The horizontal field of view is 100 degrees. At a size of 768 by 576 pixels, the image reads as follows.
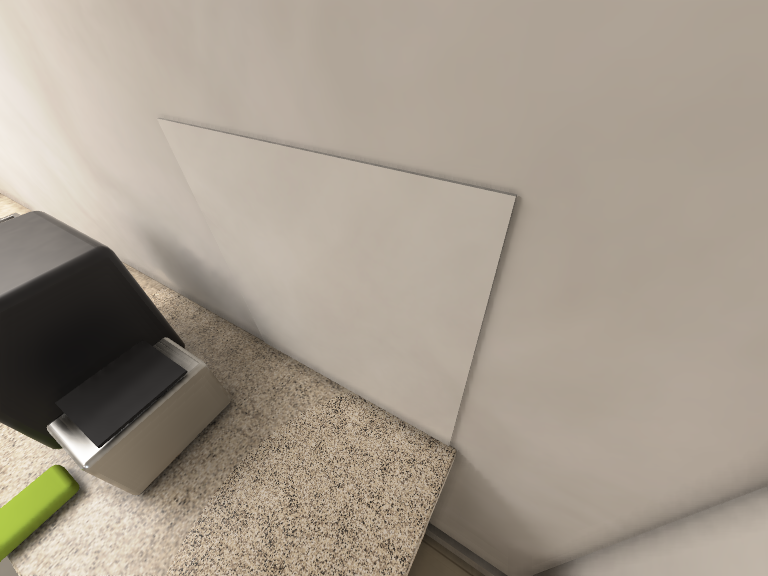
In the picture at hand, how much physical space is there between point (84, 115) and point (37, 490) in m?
0.80

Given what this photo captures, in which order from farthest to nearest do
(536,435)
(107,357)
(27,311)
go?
1. (107,357)
2. (27,311)
3. (536,435)

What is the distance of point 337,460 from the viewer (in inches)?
28.87

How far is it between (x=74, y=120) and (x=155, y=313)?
1.544 feet

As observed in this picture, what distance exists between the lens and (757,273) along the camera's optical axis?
25.4cm

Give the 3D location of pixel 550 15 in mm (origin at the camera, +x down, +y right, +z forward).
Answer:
(-191, 117, 226)

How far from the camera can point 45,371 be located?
25.86 inches

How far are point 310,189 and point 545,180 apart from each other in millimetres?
303

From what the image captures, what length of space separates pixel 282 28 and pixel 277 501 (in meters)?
0.81

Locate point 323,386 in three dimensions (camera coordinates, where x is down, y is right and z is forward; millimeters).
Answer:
(266, -163, 869)

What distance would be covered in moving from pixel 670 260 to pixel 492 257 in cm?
15.3

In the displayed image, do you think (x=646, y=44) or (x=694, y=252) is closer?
(x=646, y=44)

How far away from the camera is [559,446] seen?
0.53 meters

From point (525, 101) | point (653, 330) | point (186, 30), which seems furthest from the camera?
point (186, 30)

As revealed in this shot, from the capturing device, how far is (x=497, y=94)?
0.892 ft

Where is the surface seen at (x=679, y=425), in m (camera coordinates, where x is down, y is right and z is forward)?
(0.163, 0.350, 0.382)

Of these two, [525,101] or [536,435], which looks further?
[536,435]

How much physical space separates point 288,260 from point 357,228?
21.2 centimetres

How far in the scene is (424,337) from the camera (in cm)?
53.3

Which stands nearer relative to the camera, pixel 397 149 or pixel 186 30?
pixel 397 149

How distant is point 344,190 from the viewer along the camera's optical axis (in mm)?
424

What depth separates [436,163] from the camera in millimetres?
339

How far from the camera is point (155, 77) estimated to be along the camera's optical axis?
491 millimetres
